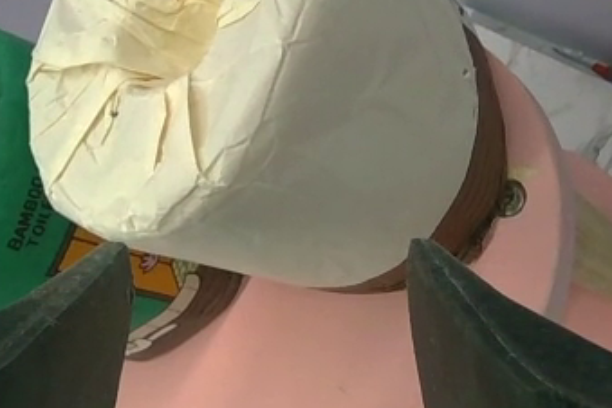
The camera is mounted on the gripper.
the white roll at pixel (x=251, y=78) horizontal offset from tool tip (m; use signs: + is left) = 0.003
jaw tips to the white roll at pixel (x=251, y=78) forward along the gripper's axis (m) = 0.032
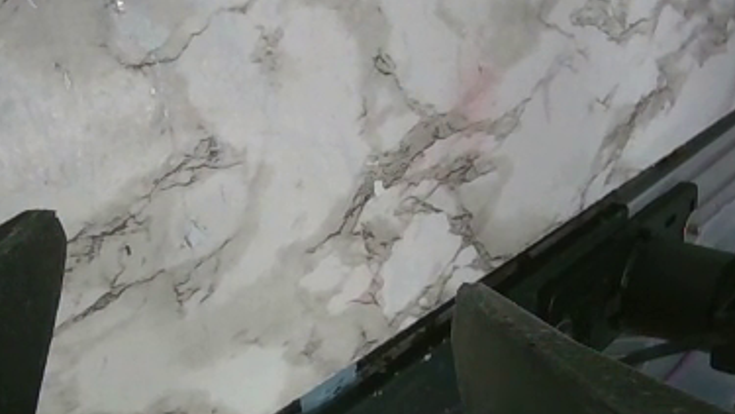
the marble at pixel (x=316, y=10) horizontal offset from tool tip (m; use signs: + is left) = -0.020
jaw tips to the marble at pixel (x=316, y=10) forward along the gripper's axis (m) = 0.151
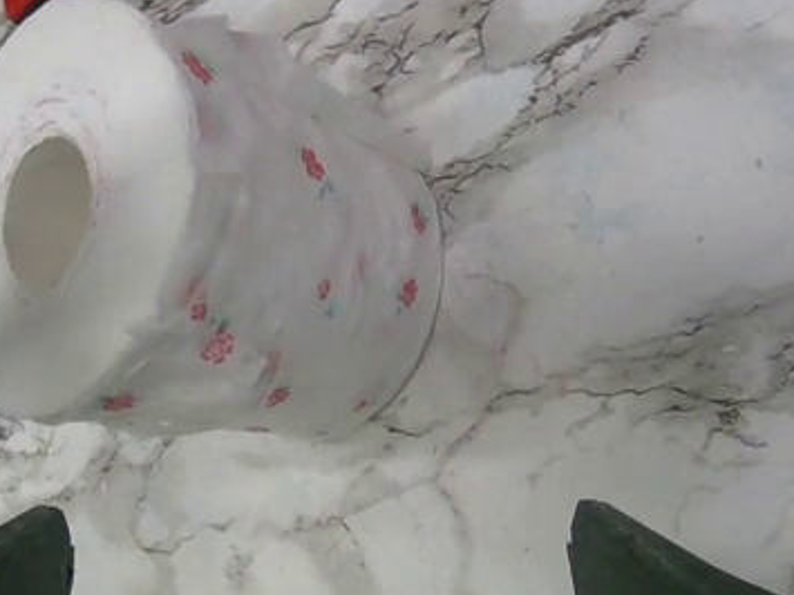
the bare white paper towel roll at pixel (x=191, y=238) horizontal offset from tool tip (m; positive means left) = 0.030
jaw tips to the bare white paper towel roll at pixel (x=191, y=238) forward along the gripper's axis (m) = 0.076
